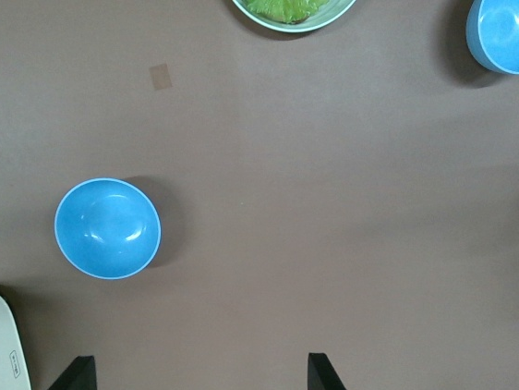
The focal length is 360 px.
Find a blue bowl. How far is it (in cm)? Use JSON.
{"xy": [107, 222], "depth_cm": 49.7}
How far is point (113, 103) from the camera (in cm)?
47.3
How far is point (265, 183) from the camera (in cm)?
51.0
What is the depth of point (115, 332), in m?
0.554
